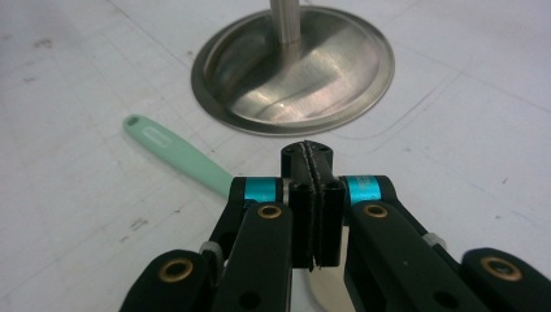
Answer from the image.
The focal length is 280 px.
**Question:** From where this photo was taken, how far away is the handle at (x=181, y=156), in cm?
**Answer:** Approx. 16.2 centimetres

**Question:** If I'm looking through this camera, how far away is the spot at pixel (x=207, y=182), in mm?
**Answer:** Approx. 153 millimetres

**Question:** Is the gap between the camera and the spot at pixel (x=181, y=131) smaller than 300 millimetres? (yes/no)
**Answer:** Yes

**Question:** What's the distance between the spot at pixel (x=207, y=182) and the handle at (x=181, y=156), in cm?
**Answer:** Approx. 2.4 centimetres

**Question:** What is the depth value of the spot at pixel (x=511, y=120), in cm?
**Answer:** Approx. 15.8 centimetres

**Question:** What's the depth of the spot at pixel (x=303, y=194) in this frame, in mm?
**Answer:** Approx. 73 millimetres

